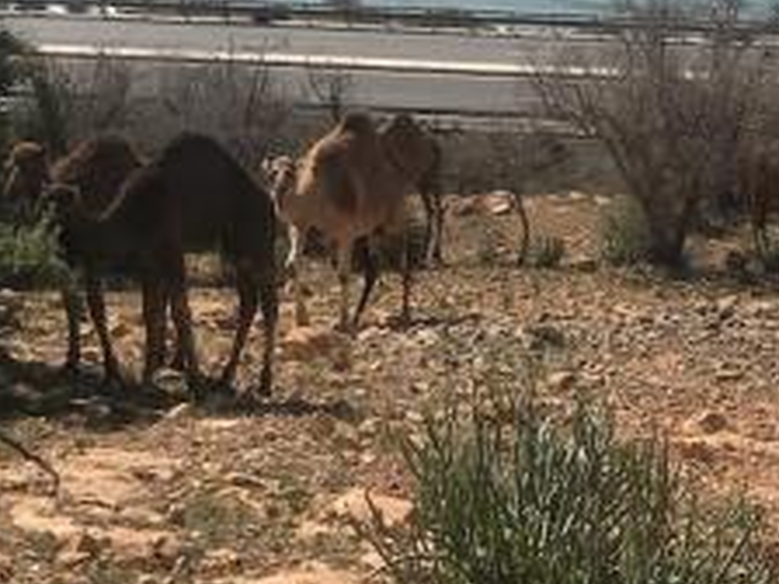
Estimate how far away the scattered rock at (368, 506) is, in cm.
1103.9
